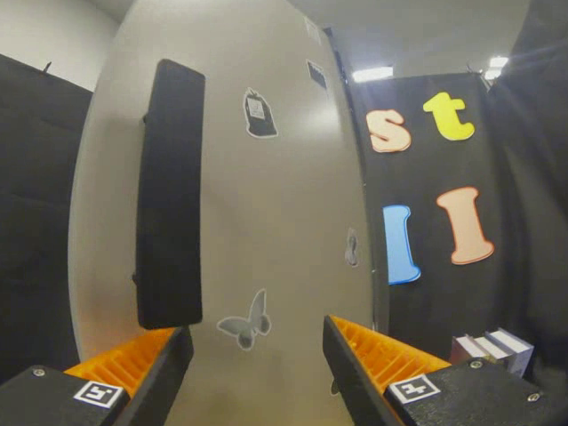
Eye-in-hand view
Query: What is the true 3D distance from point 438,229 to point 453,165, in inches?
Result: 12.2 in.
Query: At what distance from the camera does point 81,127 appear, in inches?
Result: 40.8 in.
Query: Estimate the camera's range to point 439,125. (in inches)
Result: 43.1 in.
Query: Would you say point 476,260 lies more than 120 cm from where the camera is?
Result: No.
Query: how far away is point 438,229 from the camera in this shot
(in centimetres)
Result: 97.0 cm.
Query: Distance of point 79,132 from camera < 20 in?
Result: No.
